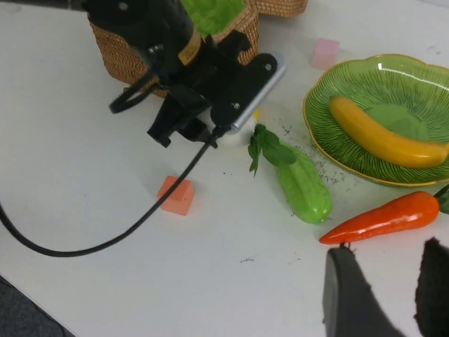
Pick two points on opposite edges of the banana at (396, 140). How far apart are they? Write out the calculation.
Actual span ~ 15.5 cm
Endpoints: (333, 117), (446, 158)
Apparent span = sqrt((446 - 333)**2 + (158 - 117)**2) = 120 px
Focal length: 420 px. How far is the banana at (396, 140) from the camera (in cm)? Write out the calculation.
Depth = focal length * actual span / apparent span = 420 * 15.5 / 120 = 54.2 cm
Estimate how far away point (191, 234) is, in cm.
55.3
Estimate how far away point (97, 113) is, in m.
0.709
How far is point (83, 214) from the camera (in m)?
0.590
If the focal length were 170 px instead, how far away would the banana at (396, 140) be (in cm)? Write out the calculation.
Depth = focal length * actual span / apparent span = 170 * 15.5 / 120 = 22.0 cm
